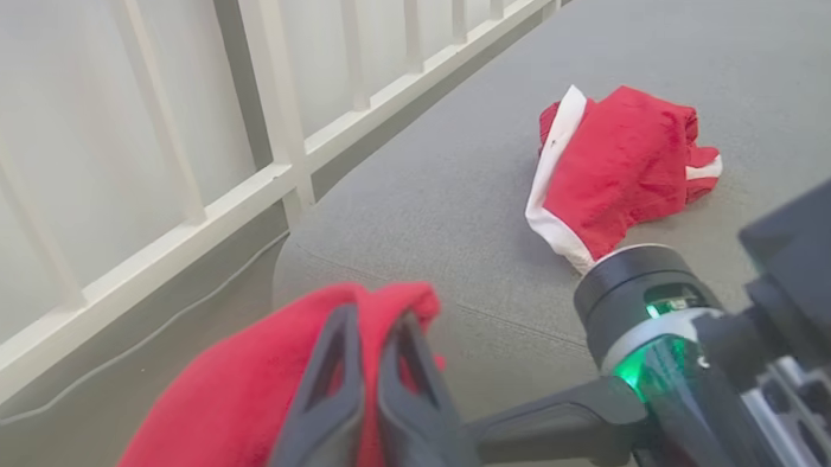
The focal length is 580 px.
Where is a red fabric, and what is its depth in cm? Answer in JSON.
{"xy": [620, 185], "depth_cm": 51.4}
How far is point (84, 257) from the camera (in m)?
0.991
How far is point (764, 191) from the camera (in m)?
0.567
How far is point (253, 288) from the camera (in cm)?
105.0
